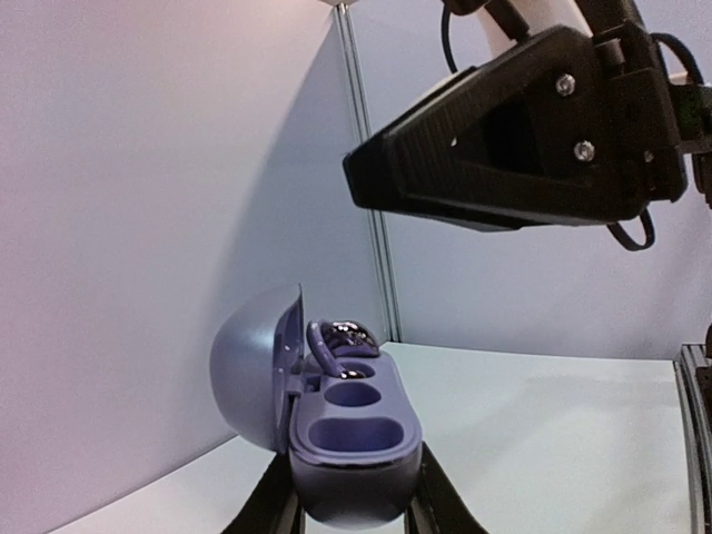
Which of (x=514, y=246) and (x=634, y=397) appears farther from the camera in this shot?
(x=514, y=246)

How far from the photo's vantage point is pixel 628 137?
0.098 meters

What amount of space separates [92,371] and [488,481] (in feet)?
1.873

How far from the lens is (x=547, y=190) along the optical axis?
0.322 feet

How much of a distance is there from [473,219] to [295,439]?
3.05 inches

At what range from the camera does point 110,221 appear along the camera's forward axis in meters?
0.476

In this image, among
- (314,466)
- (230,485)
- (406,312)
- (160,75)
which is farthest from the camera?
(406,312)

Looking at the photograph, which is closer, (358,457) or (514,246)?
(358,457)

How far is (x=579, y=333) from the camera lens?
0.729 m

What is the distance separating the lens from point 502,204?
0.318ft

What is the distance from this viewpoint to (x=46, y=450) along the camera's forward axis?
0.368 m

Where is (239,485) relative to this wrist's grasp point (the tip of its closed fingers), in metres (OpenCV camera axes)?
(-0.169, 0.281, 0.388)

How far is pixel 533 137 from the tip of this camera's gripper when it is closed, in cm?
10.8

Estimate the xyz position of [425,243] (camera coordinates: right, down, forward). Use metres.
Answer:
(0.180, -0.046, 0.932)

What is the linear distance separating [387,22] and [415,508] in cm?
101.9

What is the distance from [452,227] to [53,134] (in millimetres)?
820

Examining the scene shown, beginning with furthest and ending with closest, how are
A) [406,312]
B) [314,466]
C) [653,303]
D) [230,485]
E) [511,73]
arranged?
[406,312], [653,303], [230,485], [511,73], [314,466]

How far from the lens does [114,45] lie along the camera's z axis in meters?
0.451

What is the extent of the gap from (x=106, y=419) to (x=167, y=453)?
125mm

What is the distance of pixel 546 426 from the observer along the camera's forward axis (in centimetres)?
50.0

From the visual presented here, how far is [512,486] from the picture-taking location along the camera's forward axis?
39.7 cm

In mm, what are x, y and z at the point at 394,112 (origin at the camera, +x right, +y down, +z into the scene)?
(104, -372, 898)

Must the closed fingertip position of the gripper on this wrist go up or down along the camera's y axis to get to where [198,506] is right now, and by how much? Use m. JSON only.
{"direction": "down", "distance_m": 0.297}

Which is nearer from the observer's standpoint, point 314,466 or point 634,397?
point 314,466

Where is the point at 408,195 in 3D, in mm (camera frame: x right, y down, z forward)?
(14, -17, 94)

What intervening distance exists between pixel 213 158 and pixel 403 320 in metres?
0.657

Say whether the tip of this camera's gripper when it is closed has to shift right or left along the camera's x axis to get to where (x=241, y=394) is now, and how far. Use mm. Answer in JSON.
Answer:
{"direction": "left", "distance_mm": 25}
